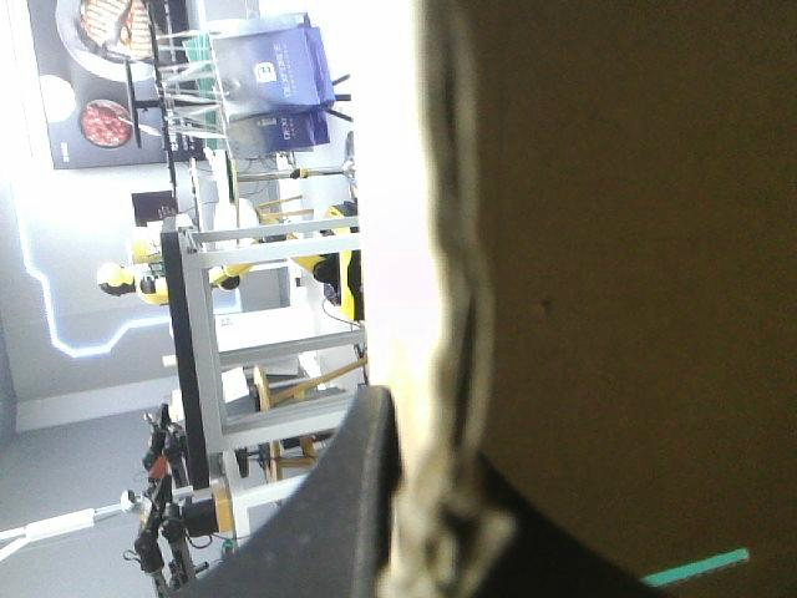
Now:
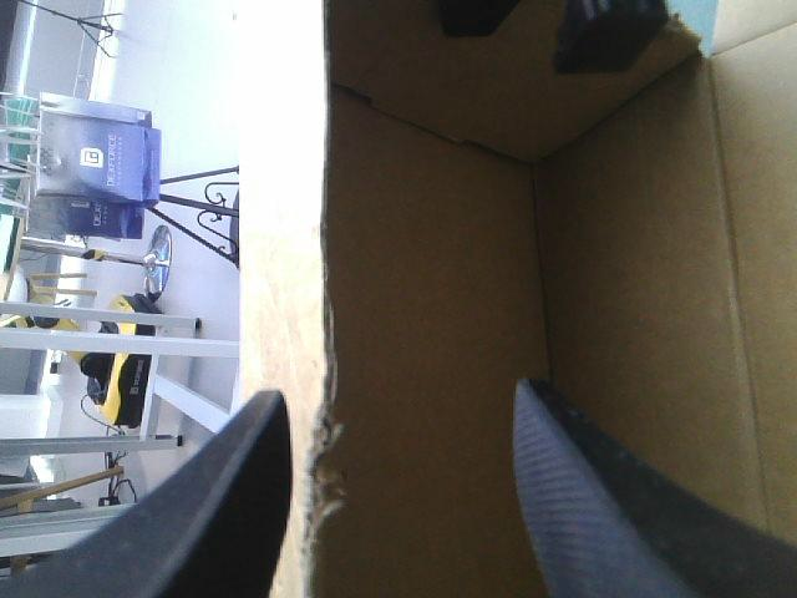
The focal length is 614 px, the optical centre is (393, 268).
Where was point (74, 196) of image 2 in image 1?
[260, 115]
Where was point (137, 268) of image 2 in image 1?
[340, 178]
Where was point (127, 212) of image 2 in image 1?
[311, 119]
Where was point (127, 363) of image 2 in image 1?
[352, 262]
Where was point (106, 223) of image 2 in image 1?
[295, 135]
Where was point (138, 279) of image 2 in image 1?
[343, 188]
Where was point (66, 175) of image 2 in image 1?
[247, 95]
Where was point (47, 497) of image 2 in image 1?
[318, 387]
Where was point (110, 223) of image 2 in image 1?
[298, 134]
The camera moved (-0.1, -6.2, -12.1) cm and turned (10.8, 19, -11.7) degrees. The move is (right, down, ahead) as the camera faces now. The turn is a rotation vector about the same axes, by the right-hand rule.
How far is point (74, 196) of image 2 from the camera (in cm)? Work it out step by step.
Match in image 1: (260, 115)
Lens distortion: small
Without the rotation = (260, 115) rotated by (-10.8, -19, 11.7) degrees = (59, 174)
Parallax in y = 174 - 196 = -22 px
Pixels from centre = 174 - 268 = -94 px
Depth = (focal length · move down - pixels from centre · move ahead) / parallax = (614 · (-6.2) - (-94) · (-12.1)) / (-22) = (-3806.8 - 1137.4) / (-22) = -4944.2 / (-22) = 224.7 cm
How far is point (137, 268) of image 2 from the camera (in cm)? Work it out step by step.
Match in image 1: (340, 178)
Lens distortion: small
Without the rotation = (340, 178) rotated by (-10.8, -19, 11.7) degrees = (133, 260)
Parallax in y = 260 - 268 = -8 px, too small to triangulate
Depth by eye ≈ 435.1 cm
